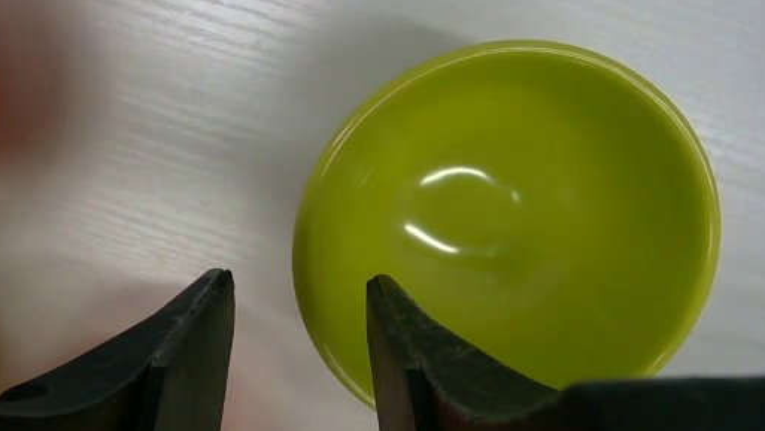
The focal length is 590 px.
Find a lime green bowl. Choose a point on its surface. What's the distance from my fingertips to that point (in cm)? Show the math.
Where the fingertips would meet: pixel (300, 284), depth ≈ 14.9 cm
Lime green bowl: pixel (522, 181), depth ≈ 18.2 cm
Forward = object depth - fingertip depth = 18.2 - 14.9 = 3.3 cm
Right of the fingertips ≈ 6.8 cm
Down from the fingertips ≈ -2.8 cm
Straight-line distance = √(forward² + right² + down²) = √(3.3² + 6.8² + (-2.8)²) = 8.1 cm
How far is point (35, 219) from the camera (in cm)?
21.0
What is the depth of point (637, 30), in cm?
18.8
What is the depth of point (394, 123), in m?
0.167
